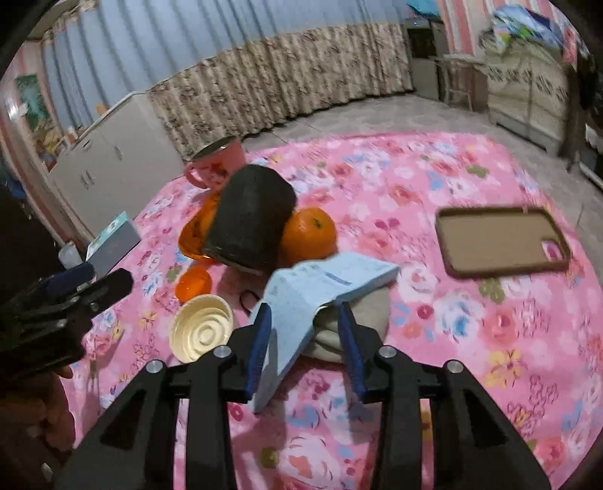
the orange at [309, 234] vs the blue paper at [320, 286] farther: The orange.
distance from camera to the spot at [347, 141]: 33.7 cm.
3D dist the blue paper at [320, 286] to the orange at [309, 234]: 4.9 cm.
the spot at [245, 235] distance from lens: 16.5 cm.
less depth (the spot at [226, 296] vs the spot at [410, 90]): The spot at [226, 296].
excess range of the spot at [300, 89] relative to the spot at [467, 127]: 65.7 cm.
